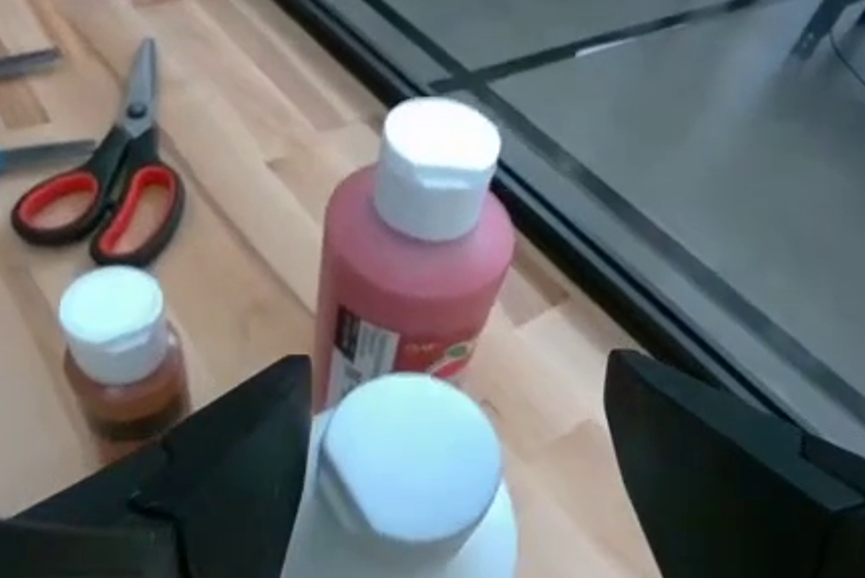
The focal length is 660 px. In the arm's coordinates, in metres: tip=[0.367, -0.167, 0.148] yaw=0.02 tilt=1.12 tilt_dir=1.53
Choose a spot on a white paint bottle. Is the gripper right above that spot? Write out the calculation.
White paint bottle: at (399, 506)
Going straight down, the gripper lands at: (475, 392)
Offset right in the picture ≈ -0.012 m
Offset up in the picture ≈ -0.020 m
Picture right, in the arm's axes = (cos(yaw), sin(yaw)) = (cos(0.02), sin(0.02)) = (1.000, 0.020)
Picture up, in the arm's axes = (-sin(yaw), cos(yaw)) = (-0.020, 1.000)
Move = offset right × picture right + offset up × picture up = -0.012 × (1.000, 0.020) + (-0.020) × (-0.020, 1.000) = (-0.012, -0.020) m
Goal = tip + move = (0.367, -0.167) + (-0.012, -0.020) = (0.355, -0.187) m
Length of the move = √((-0.012)² + (-0.020)²) = 0.023 m
Lined up (within 0.02 m)? 0.023 ≥ 0.02, so no
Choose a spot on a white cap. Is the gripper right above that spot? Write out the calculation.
White cap: at (437, 178)
Going straight down, the gripper lands at: (475, 392)
Offset right in the picture ≈ -0.005 m
Offset up in the picture ≈ 0.054 m
Picture right, in the arm's axes = (cos(yaw), sin(yaw)) = (cos(0.02), sin(0.02)) = (1.000, 0.020)
Picture up, in the arm's axes = (-sin(yaw), cos(yaw)) = (-0.020, 1.000)
Move = offset right × picture right + offset up × picture up = -0.005 × (1.000, 0.020) + 0.054 × (-0.020, 1.000) = (-0.006, 0.054) m
Goal = tip + move = (0.367, -0.167) + (-0.006, 0.054) = (0.361, -0.113) m
Length of the move = √((-0.006)² + 0.054²) = 0.054 m
Lined up (within 0.02 m)? 0.054 ≥ 0.02, so no
